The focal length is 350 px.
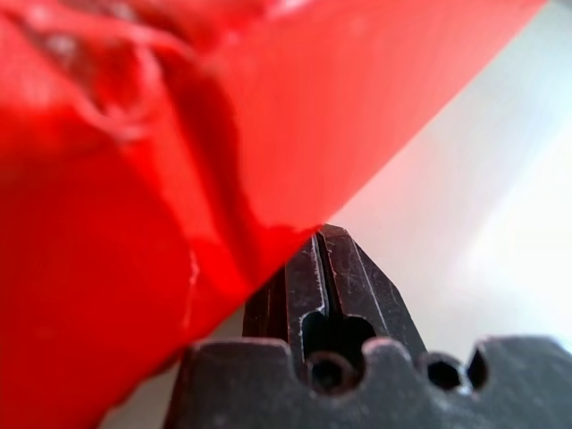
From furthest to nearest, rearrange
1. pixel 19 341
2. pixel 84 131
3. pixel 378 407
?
pixel 84 131 > pixel 19 341 > pixel 378 407

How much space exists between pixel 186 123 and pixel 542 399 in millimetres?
99

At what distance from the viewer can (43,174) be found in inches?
3.58

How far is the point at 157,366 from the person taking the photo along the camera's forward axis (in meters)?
0.075

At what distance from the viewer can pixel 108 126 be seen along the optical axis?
10.0cm

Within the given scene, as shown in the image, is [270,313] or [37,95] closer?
[270,313]

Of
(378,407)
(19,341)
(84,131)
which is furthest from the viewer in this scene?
(84,131)

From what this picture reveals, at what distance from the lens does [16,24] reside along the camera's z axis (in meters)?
0.108

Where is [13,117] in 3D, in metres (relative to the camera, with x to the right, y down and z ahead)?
(-0.076, -0.028, 0.099)

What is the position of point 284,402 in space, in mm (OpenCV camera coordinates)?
(0, 24, 45)

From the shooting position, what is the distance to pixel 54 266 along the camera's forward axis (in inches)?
3.06

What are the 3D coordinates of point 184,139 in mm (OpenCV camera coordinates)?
(-28, -21, 101)

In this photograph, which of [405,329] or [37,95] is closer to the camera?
[405,329]

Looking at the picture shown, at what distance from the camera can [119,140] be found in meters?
0.098

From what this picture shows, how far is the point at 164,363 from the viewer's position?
0.247 ft

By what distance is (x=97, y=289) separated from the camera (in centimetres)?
7.7

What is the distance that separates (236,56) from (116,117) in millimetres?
42

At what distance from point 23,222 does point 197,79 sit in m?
0.062

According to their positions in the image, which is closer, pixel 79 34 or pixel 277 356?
pixel 277 356

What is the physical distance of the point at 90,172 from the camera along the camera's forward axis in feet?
0.302

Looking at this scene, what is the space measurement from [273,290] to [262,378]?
0.021 m
